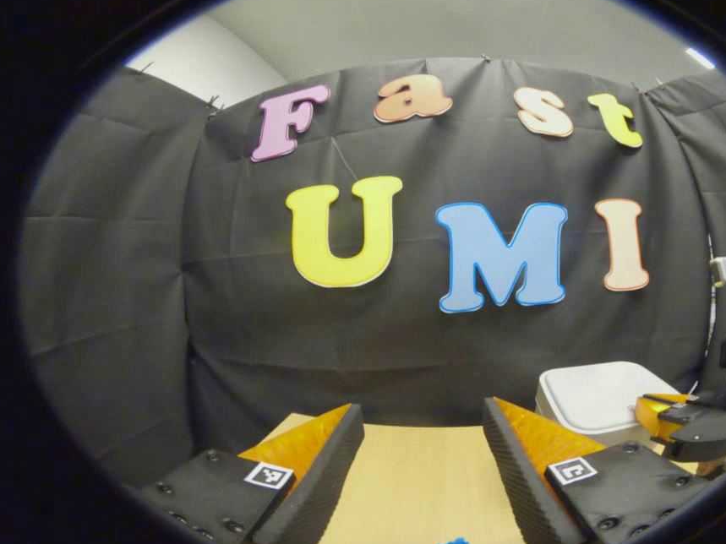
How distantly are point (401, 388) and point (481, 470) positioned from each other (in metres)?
0.370

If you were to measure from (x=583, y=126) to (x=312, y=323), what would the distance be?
125.5cm

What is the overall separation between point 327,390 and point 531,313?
0.680 m

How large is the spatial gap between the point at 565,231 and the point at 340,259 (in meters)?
0.686

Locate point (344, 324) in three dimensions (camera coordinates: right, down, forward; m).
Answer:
(-0.057, 0.171, 0.767)

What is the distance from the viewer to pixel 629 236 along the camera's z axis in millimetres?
550

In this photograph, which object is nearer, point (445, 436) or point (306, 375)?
point (445, 436)

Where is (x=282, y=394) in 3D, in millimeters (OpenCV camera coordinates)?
(-296, 461, 815)

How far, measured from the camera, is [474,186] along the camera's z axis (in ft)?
2.322

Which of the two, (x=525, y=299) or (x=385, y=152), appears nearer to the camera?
(x=525, y=299)

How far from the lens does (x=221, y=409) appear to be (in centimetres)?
87.3

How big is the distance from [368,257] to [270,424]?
794 millimetres

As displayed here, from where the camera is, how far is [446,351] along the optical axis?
0.704 m

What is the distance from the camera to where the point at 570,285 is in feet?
2.055

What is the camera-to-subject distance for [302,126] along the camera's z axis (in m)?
0.842

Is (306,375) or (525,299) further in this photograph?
(306,375)

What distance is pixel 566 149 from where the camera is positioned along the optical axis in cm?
63.9

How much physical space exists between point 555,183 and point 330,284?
0.786 m

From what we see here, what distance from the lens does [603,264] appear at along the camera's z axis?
59.8 cm

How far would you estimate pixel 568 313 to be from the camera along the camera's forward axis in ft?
2.043

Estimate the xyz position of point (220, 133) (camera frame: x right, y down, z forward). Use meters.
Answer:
(-0.671, -0.685, 0.929)
